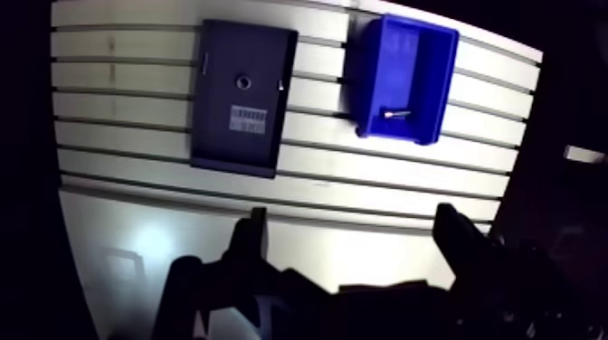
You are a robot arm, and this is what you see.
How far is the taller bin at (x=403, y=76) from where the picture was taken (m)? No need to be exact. ~0.46 m
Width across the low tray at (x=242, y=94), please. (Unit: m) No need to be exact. ~0.13 m
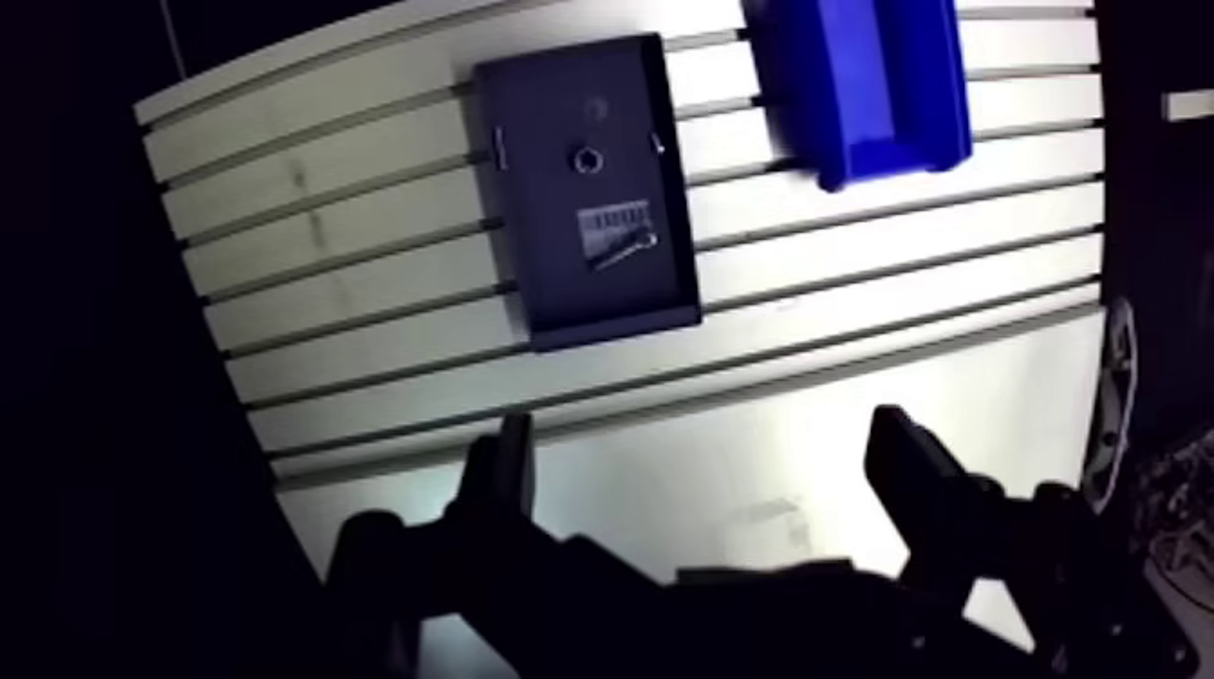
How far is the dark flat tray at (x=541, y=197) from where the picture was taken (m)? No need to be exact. ~0.48 m
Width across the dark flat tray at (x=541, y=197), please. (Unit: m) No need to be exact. ~0.14 m
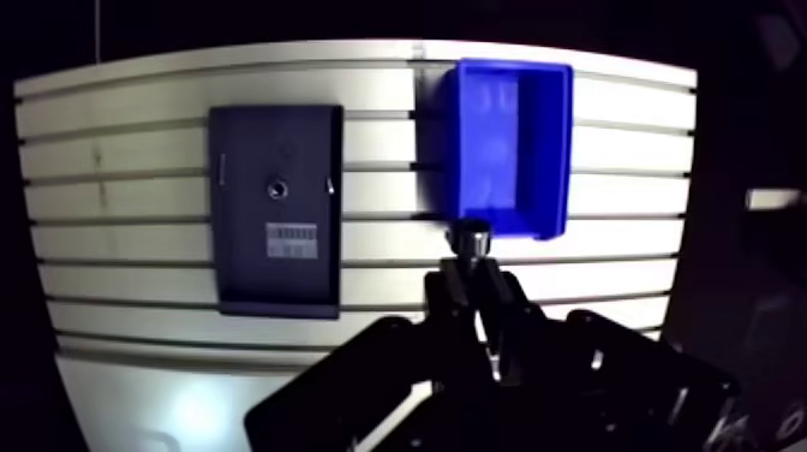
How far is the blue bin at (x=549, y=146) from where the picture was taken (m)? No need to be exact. ~0.40 m
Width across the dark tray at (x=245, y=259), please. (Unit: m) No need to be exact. ~0.13 m
